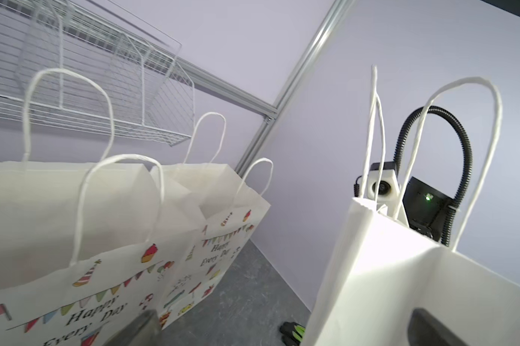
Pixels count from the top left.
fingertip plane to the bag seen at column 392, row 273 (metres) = 0.04
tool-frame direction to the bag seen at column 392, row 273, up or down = down
